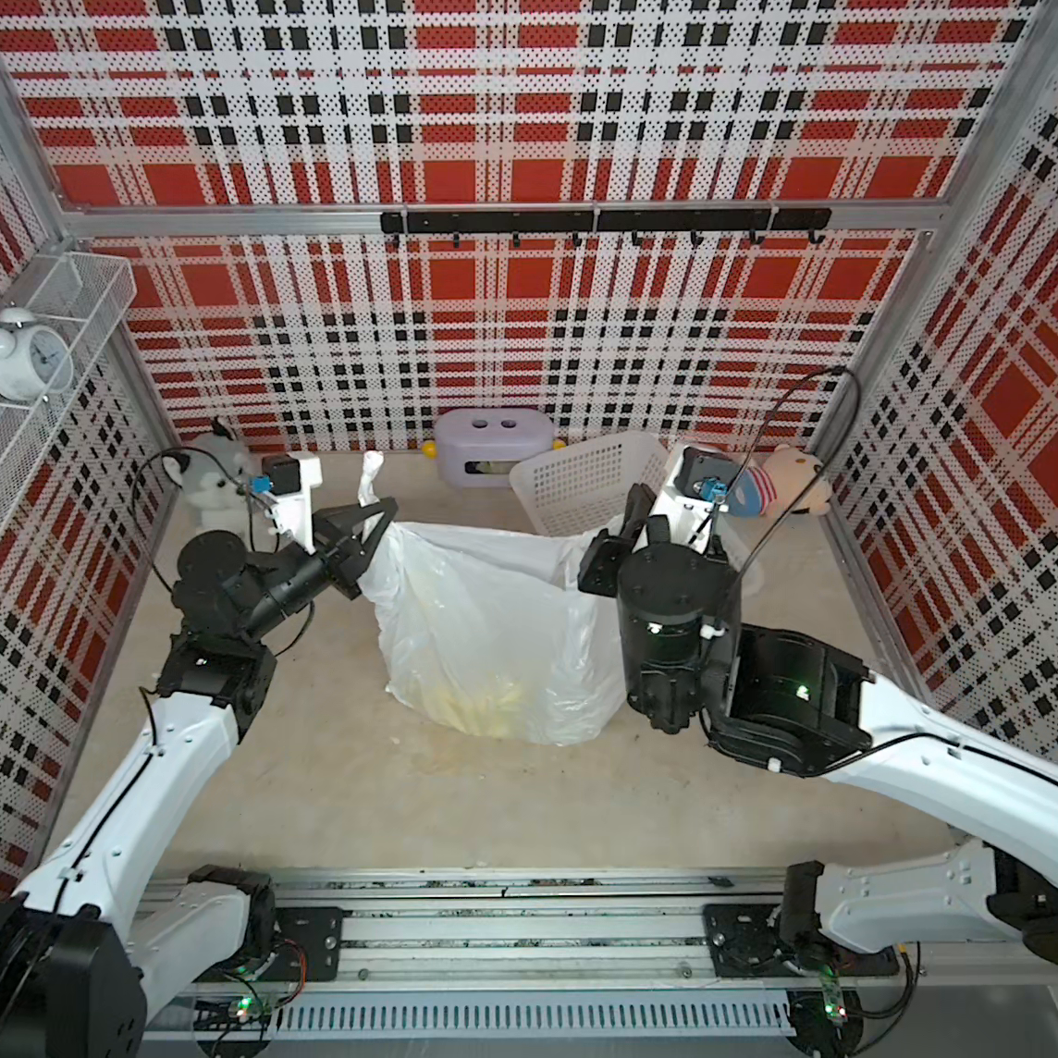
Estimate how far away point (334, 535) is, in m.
0.630
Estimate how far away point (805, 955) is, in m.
0.643
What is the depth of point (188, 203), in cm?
90.7
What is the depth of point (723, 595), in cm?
38.4
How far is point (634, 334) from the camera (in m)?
1.101
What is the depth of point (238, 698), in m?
0.567
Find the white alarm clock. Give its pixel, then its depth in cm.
(25, 360), 70.8 cm
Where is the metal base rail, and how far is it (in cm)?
(497, 963), 74.3 cm
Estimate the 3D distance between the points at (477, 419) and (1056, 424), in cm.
76.4
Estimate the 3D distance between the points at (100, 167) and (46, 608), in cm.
58.0
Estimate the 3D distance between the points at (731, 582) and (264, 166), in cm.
80.9
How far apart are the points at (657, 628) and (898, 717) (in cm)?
16.8
